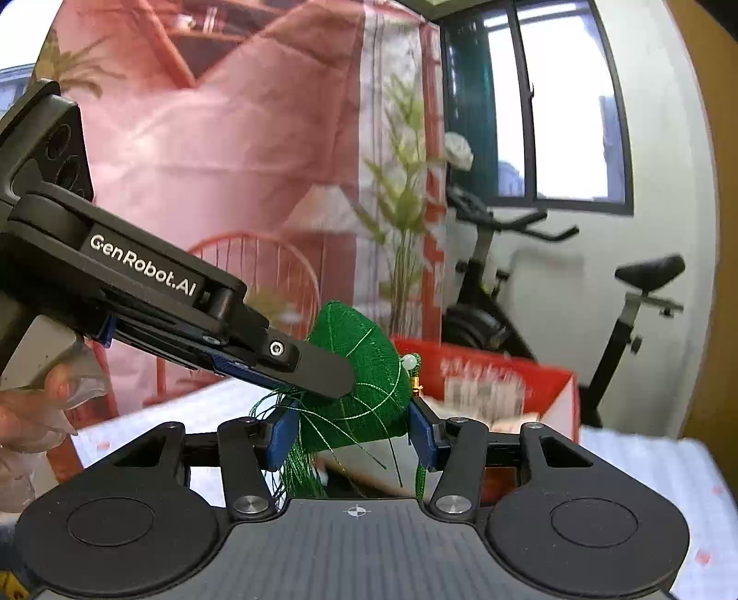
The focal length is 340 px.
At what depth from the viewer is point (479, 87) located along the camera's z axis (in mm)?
1510

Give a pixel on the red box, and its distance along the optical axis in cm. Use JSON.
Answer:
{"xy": [488, 369], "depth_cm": 49.3}

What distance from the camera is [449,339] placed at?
51.18 inches

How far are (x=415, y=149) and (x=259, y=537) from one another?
114.4 centimetres

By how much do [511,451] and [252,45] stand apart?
3.040 ft

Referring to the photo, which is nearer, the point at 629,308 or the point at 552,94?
the point at 629,308

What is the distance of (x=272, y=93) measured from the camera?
68.0 cm

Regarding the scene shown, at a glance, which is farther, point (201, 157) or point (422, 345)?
point (201, 157)

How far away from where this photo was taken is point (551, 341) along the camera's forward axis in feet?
4.082

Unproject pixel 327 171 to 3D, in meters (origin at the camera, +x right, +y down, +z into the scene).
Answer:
(-0.066, -0.389, 0.827)

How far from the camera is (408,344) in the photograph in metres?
0.564

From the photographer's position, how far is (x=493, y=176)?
1.531 m

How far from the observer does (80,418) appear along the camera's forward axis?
53.4 cm

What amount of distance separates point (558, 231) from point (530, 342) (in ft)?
1.576

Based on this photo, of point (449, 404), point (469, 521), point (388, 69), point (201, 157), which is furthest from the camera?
point (388, 69)

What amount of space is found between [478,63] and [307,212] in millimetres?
1619

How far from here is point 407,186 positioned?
100.8 cm

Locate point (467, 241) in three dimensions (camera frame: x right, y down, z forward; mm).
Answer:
(456, -326, 1301)
